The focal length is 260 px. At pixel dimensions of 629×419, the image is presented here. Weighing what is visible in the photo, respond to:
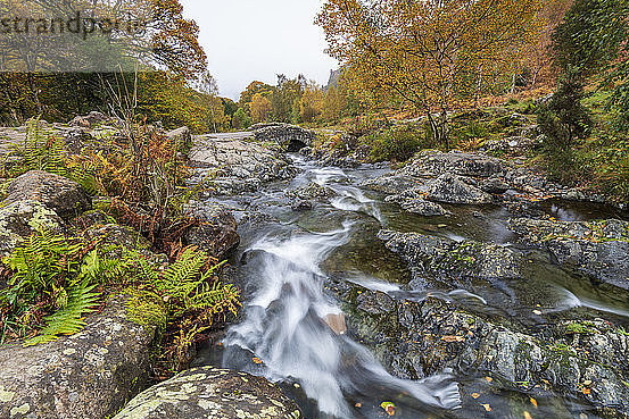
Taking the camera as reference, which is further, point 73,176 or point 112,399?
point 73,176

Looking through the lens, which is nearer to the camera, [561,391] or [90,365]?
[90,365]

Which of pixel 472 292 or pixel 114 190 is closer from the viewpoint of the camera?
pixel 472 292

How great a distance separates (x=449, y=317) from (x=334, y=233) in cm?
366

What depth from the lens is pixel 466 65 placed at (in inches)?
489

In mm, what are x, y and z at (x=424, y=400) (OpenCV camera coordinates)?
(1250, 2156, 2887)

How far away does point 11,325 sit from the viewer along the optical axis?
95.6 inches

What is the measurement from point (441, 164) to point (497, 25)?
6.55 m

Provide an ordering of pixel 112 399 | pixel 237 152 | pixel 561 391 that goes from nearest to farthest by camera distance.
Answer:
pixel 112 399 < pixel 561 391 < pixel 237 152

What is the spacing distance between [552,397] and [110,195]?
6.89 m

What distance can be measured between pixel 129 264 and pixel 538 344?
16.4ft

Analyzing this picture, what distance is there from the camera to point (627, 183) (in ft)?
20.0

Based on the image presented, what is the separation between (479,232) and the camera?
6.14 meters

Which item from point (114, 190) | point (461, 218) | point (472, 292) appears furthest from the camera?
point (461, 218)

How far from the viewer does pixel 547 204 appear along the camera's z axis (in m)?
7.13

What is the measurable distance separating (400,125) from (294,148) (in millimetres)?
10446

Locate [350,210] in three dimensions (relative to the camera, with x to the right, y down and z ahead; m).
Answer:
(1.18, 0.05, 8.36)

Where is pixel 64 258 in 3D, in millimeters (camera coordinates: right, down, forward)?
(-2613, 518, 2857)

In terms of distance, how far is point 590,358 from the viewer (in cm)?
286

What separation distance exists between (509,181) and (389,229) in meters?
6.25

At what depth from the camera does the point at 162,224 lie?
4660 millimetres

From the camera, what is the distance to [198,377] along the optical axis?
2.39m

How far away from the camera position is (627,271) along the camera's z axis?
4070mm
